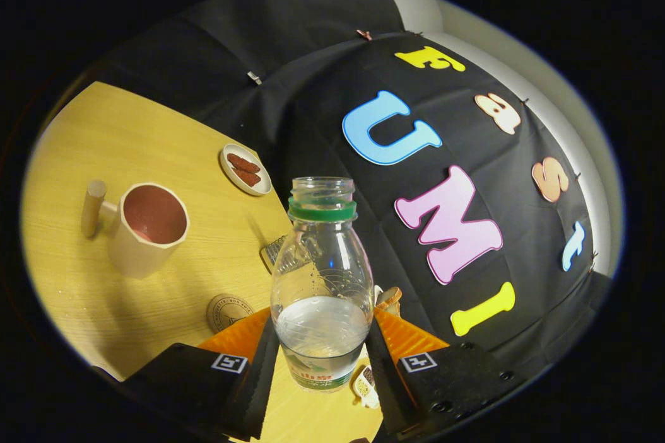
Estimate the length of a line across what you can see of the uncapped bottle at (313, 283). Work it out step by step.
Physical size ≈ 5.3 cm
Edges: (271, 283), (372, 283)
Size in the image = 372 - 271 = 101 px
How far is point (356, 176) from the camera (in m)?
0.67
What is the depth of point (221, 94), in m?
0.75
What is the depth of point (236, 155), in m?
0.61
